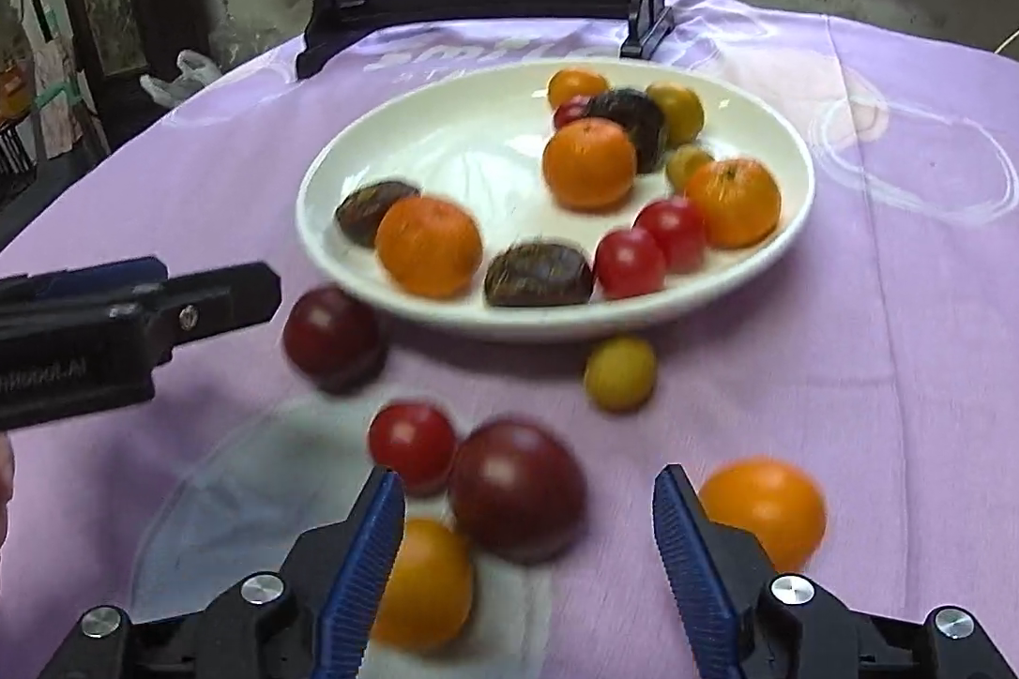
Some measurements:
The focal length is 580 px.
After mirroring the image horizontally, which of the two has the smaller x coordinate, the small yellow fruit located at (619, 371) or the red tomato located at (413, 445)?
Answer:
The small yellow fruit.
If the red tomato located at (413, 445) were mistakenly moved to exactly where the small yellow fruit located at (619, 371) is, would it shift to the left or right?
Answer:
Right.
